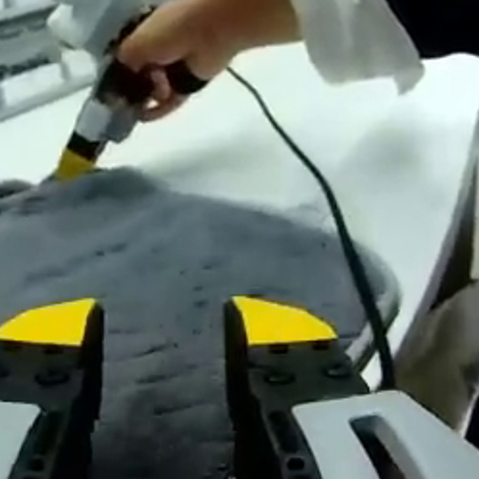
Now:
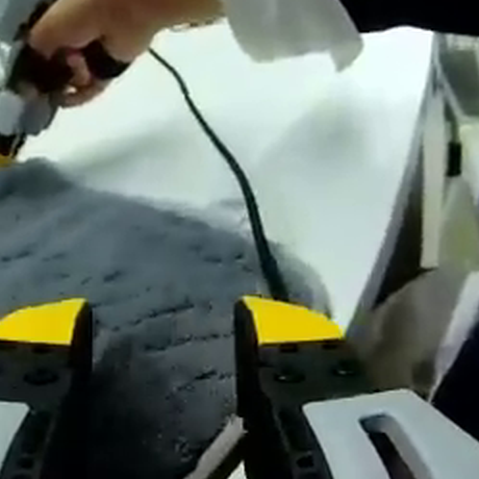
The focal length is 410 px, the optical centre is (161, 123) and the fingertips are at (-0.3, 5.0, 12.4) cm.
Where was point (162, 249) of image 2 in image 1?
[250, 245]
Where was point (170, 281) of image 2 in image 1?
[259, 273]
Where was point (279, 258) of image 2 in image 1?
[365, 258]
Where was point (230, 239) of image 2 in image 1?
[313, 236]
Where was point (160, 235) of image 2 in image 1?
[248, 234]
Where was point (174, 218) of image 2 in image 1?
[261, 218]
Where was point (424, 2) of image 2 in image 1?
out of view
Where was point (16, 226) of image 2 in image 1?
[105, 224]
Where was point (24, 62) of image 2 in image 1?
[112, 75]
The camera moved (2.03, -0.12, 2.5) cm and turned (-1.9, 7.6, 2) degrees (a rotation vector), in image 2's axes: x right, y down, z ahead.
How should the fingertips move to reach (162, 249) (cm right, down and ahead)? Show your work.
In image 1: (250, 245)
Lens distortion: too large to triangulate
Depth by eye ≈ 17.2 cm
Right of the camera ≈ 0.1 cm
Down from the camera ≈ 5.5 cm
Offset = (right, down, depth) − fingertips = (0.1, 5.5, 17.2) − (-0.3, 5.0, 12.4) = (0.4, 0.5, 4.8) cm
Would closing now pinch that exact spot? no
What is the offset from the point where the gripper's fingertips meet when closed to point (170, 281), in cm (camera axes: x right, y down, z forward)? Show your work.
In image 1: (259, 273)
Lens distortion: too large to triangulate
Depth by eye ≈ 15.2 cm
Right of the camera ≈ 0.4 cm
Down from the camera ≈ 6.2 cm
Offset = (right, down, depth) − fingertips = (0.4, 6.2, 15.2) − (-0.3, 5.0, 12.4) = (0.7, 1.2, 2.8) cm
Would closing now pinch that exact spot? no
